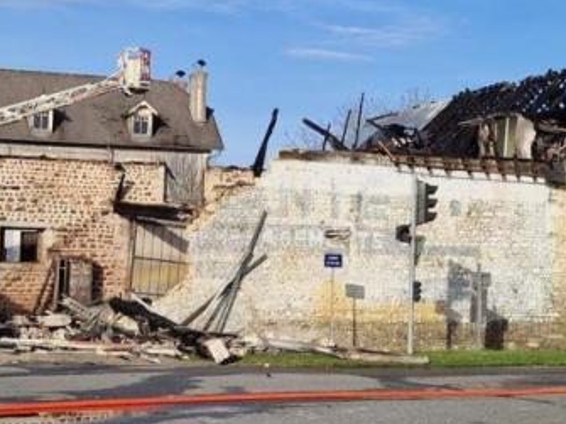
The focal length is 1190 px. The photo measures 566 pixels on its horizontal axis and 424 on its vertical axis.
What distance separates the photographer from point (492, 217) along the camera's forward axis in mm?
29342

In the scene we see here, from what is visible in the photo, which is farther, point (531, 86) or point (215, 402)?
point (531, 86)

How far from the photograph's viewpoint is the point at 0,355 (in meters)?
19.8

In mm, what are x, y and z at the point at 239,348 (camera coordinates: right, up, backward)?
(-838, -2605, -22618)

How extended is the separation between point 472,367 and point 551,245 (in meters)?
8.78

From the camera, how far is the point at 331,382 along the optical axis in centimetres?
1690

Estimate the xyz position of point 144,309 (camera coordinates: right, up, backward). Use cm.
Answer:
(-287, -203, -2452)

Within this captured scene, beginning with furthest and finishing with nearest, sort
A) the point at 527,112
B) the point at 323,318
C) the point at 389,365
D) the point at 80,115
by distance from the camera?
the point at 80,115, the point at 527,112, the point at 323,318, the point at 389,365

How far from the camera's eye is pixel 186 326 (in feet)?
83.8

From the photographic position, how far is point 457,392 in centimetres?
1605

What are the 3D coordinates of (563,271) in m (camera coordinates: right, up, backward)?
(7.01, -1.48, -29.89)

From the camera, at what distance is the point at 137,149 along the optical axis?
59.6 meters

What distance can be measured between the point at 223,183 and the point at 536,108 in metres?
9.86

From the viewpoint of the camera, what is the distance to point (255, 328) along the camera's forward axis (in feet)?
90.0

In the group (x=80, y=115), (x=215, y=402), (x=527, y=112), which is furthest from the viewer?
(x=80, y=115)

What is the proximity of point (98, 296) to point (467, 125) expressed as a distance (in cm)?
1174

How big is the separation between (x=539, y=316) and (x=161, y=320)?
34.1 feet

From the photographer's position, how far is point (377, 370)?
20.2 m

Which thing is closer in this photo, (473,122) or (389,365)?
(389,365)

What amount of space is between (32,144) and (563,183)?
111ft

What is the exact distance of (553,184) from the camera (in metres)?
29.8

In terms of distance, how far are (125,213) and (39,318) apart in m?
4.02

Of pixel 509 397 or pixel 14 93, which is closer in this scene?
pixel 509 397
